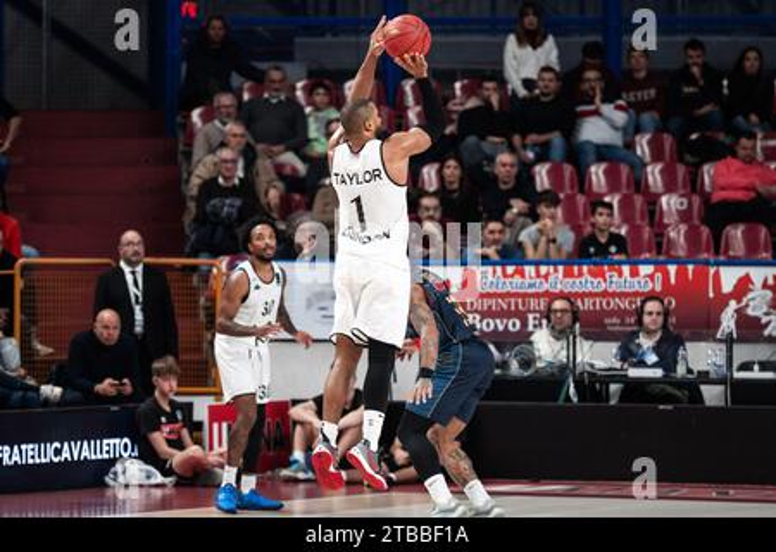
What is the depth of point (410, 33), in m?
12.625
